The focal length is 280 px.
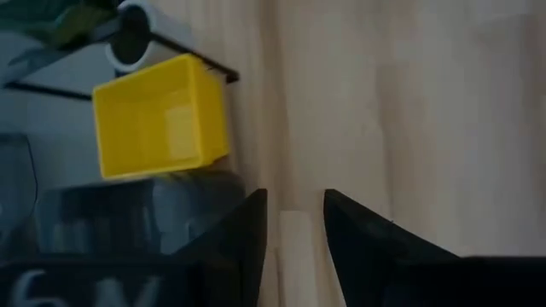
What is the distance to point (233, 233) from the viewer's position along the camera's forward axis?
69 millimetres

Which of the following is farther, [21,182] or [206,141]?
[21,182]

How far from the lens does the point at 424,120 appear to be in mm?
293

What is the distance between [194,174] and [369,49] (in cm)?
23.9

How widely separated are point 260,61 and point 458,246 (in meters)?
0.32

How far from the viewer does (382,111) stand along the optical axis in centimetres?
31.0

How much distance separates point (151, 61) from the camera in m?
0.38

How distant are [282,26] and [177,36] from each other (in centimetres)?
15.5

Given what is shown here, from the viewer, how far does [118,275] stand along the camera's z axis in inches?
1.31

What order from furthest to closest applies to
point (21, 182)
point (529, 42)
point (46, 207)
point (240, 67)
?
point (21, 182)
point (240, 67)
point (46, 207)
point (529, 42)

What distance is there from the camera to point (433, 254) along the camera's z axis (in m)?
0.06

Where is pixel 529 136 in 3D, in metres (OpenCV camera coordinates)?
(0.239, -0.019, 0.257)

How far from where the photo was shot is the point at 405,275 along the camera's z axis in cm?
5.5

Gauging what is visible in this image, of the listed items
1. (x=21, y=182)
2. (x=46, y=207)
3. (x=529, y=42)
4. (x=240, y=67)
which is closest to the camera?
(x=529, y=42)

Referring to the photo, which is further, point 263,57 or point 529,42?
point 263,57

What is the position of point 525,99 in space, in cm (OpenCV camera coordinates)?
(23.6, -5.4, 25.7)

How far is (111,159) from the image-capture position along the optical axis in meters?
0.33

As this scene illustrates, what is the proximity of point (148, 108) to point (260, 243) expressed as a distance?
0.34 metres

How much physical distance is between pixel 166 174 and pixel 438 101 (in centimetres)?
29.1

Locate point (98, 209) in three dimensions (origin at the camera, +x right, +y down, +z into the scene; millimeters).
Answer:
(-212, 63, 328)

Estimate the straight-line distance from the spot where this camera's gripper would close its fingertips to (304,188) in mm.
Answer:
242

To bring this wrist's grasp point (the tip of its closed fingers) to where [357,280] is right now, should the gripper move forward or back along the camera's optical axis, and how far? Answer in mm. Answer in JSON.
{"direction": "back", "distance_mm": 33}

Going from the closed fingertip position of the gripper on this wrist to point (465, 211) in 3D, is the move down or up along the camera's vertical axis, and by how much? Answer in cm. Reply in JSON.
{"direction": "down", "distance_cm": 3.7}

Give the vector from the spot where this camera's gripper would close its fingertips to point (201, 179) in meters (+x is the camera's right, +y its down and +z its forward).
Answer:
(-0.085, 0.004, 0.172)

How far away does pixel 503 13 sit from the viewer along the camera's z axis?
0.26 m

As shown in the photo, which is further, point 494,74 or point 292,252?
point 292,252

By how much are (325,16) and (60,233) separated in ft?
1.32
